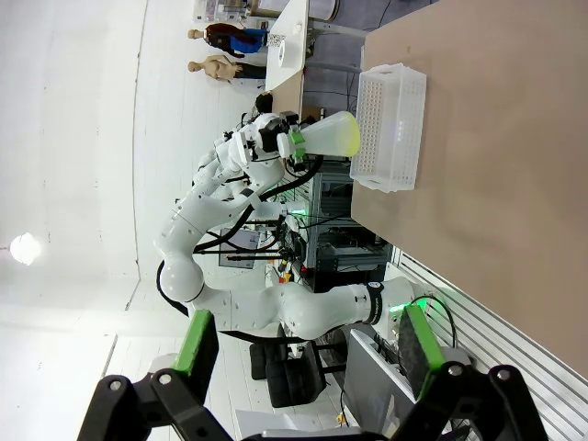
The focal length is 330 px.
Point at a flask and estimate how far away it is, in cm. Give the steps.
Location: (328, 137)
Edge pixels: (301, 134), (359, 134)
Size in pixels = 359 - 301 = 58 px
Actual size ≈ 12.5 cm
Distance from the camera = focal length * actual size / size in pixels = 330 * 12.5 / 58 = 71.1 cm
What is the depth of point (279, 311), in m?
0.860
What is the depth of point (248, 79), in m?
4.633
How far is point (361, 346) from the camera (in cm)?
111.1
